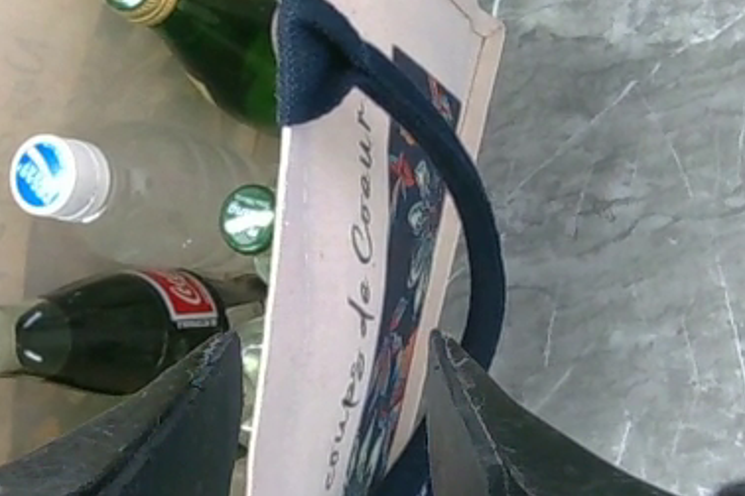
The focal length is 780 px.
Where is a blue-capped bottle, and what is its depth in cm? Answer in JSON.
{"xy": [142, 193], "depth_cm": 31.1}
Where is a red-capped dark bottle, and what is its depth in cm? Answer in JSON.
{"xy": [103, 333], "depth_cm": 30.7}
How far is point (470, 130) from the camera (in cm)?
43.0
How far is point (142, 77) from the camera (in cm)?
37.5
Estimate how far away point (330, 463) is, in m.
0.25
